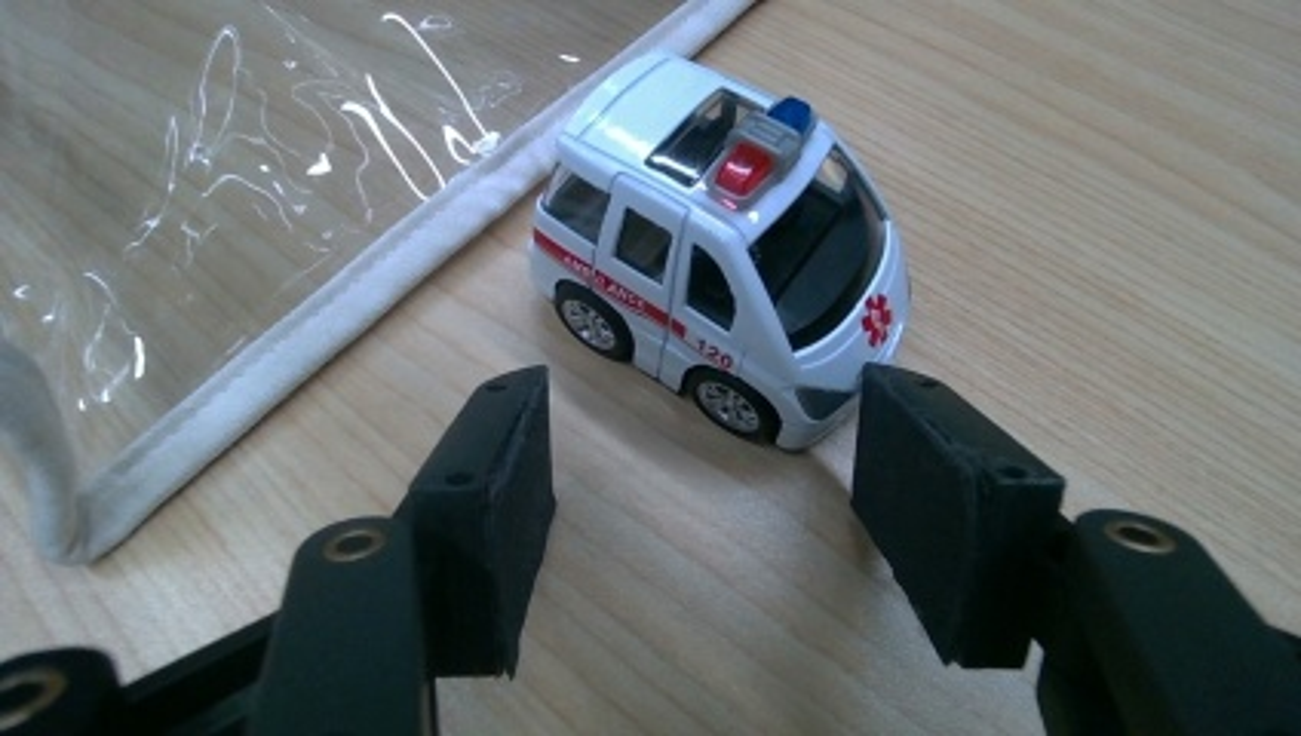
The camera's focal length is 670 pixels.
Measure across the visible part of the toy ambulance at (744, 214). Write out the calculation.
Physical size ≈ 4.7 cm
Edge pixels: (650, 374), (810, 105)
Apparent size = √((810 - 650)² + (374 - 105)²) = 313 px
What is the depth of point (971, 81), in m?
0.16
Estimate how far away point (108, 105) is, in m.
0.15
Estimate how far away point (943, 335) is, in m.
0.13
